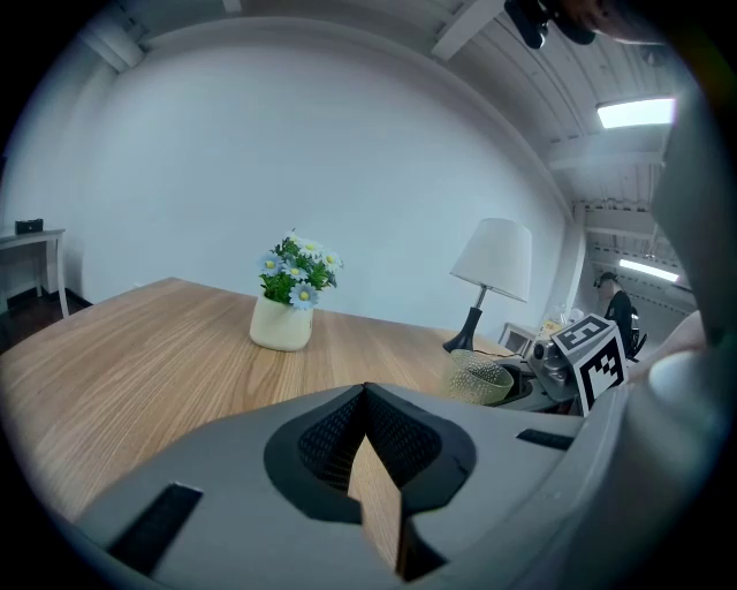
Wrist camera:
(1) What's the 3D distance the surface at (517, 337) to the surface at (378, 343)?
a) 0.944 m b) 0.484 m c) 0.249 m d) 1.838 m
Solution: d)
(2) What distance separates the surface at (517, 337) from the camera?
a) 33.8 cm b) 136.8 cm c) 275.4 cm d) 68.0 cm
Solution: b)
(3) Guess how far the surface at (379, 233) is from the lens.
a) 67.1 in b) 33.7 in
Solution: b)
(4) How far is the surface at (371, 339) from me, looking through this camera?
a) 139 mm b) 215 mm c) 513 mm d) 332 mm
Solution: d)
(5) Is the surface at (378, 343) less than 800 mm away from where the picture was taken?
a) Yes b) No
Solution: a)
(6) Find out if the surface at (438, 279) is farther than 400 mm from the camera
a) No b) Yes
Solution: b)
